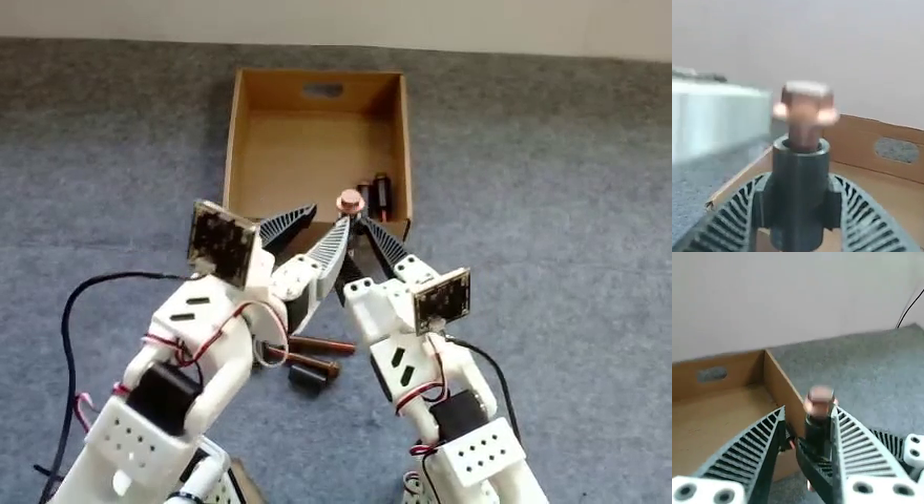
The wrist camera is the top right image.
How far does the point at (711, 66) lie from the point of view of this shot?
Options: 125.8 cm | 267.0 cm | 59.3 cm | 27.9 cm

59.3 cm

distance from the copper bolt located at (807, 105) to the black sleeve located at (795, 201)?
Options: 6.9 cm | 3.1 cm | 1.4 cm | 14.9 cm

3.1 cm

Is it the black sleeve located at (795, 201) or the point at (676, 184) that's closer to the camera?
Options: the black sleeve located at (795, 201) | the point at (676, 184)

the black sleeve located at (795, 201)

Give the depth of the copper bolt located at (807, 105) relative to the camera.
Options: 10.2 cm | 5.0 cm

10.2 cm

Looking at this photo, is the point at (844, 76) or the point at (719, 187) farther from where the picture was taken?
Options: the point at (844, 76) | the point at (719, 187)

the point at (844, 76)

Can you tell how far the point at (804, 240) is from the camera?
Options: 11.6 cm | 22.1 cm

11.6 cm

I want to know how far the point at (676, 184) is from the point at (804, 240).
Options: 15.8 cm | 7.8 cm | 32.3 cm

32.3 cm

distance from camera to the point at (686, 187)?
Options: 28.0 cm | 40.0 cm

40.0 cm

